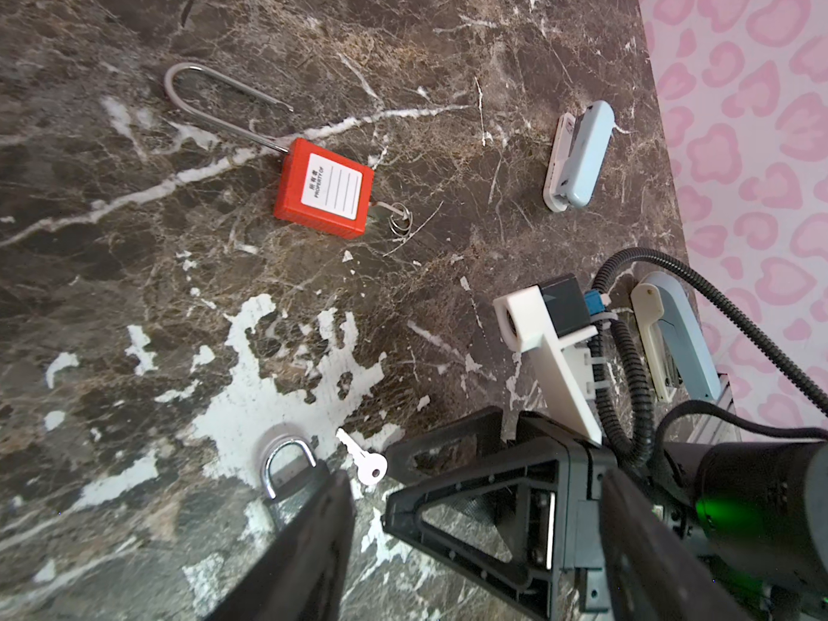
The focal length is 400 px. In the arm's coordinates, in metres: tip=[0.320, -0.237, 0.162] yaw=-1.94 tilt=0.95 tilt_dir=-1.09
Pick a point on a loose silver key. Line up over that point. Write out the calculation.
Loose silver key: pixel (366, 459)
Going straight down, the gripper lands at: (262, 416)
Offset right in the picture ≈ 0.058 m
Offset up in the picture ≈ -0.028 m
Picture right, in the arm's axes = (cos(yaw), sin(yaw)) = (cos(-1.94), sin(-1.94)) = (-0.361, -0.933)
Picture up, in the arm's axes = (-sin(yaw), cos(yaw)) = (0.933, -0.361)
Move = offset right × picture right + offset up × picture up = 0.058 × (-0.361, -0.933) + (-0.028) × (0.933, -0.361) = (-0.047, -0.044) m
New position = tip + move = (0.320, -0.237) + (-0.047, -0.044) = (0.273, -0.281) m
Length of the move = √((-0.047)² + (-0.044)²) = 0.064 m
Lined up already (within 0.02 m)? 0.064 ≥ 0.02, so no
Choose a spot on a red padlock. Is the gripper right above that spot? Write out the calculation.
Red padlock: pixel (325, 190)
Going straight down, the gripper lands at: (262, 416)
Offset right in the picture ≈ 0.015 m
Offset up in the picture ≈ 0.110 m
Picture right, in the arm's axes = (cos(yaw), sin(yaw)) = (cos(-1.94), sin(-1.94)) = (-0.361, -0.933)
Picture up, in the arm's axes = (-sin(yaw), cos(yaw)) = (0.933, -0.361)
Move = offset right × picture right + offset up × picture up = 0.015 × (-0.361, -0.933) + 0.110 × (0.933, -0.361) = (0.097, -0.054) m
New position = tip + move = (0.320, -0.237) + (0.097, -0.054) = (0.417, -0.291) m
Length of the move = √(0.097² + (-0.054)²) = 0.111 m
Lined up (within 0.02 m)? 0.111 ≥ 0.02, so no
